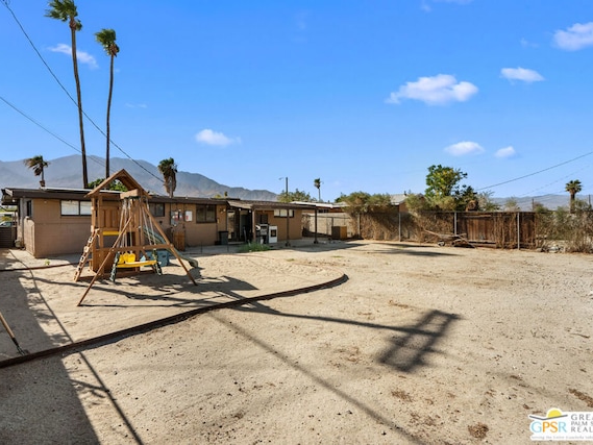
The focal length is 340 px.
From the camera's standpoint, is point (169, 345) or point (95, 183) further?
point (95, 183)

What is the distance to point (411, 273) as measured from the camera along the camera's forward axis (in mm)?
10214

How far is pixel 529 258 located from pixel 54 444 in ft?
52.0

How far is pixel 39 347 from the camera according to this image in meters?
4.24

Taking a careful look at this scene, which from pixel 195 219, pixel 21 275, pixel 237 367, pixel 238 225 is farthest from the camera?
pixel 238 225

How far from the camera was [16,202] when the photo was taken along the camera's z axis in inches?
705

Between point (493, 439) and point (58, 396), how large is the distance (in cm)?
377

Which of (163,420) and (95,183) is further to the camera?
(95,183)

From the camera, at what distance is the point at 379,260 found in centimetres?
1337

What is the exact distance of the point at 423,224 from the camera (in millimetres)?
20881

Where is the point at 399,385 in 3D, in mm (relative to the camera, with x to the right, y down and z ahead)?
(1037, 1636, 3472)

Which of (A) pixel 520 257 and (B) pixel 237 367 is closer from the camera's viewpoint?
(B) pixel 237 367

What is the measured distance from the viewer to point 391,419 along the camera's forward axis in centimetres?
288

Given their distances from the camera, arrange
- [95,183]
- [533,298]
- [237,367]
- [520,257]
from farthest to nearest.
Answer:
1. [95,183]
2. [520,257]
3. [533,298]
4. [237,367]

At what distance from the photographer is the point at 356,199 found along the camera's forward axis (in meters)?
23.5

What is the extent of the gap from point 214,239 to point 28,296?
39.0 ft

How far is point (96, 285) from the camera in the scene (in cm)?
808

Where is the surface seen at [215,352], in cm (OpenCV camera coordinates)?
(-101, 161, 423)

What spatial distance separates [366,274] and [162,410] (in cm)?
766

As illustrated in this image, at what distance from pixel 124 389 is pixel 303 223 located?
24.7 m

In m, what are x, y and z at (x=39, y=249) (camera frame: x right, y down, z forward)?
(-10.01, 1.06, 13.20)

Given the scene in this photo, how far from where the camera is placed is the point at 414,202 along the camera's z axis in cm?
2112

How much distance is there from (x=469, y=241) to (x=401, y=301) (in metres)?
14.2
